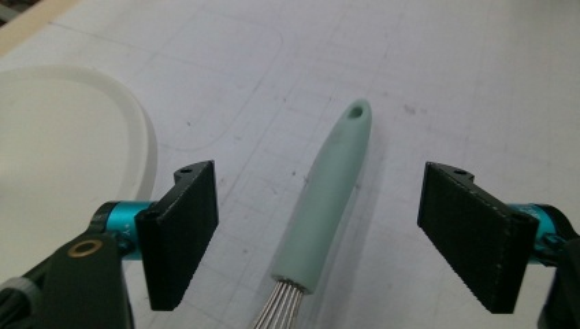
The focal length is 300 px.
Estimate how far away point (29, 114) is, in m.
0.211
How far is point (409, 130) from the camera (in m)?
0.205
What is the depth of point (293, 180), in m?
0.187
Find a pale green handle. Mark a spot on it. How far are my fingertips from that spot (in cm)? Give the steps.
Where the fingertips would meet: pixel (315, 184), depth ≈ 11.4 cm
Pale green handle: pixel (323, 202), depth ≈ 15.2 cm
Forward = object depth - fingertip depth = 15.2 - 11.4 = 3.8 cm
Right of the fingertips ≈ 0.7 cm
Down from the fingertips ≈ 1.2 cm
Straight-line distance = √(forward² + right² + down²) = √(3.8² + 0.7² + 1.2²) = 4.0 cm
